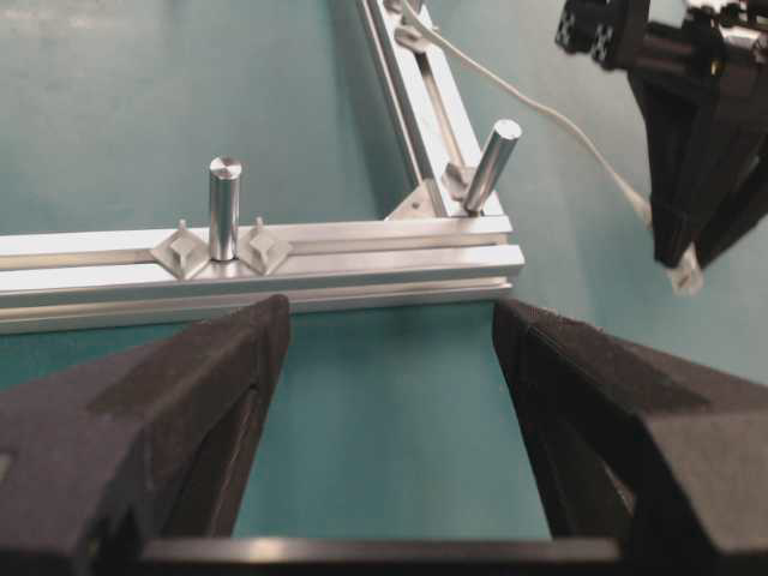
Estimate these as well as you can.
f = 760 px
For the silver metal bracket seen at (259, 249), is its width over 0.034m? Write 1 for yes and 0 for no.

0

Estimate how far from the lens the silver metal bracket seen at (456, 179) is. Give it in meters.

The depth is 0.396m.

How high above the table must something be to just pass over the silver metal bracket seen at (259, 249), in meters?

Its top is 0.035m up.

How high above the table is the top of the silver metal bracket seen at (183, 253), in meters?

Its top is 0.034m up.

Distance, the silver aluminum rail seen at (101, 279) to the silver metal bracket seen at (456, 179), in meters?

Roughly 0.183m in a straight line.

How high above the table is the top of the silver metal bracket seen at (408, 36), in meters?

Its top is 0.037m up.

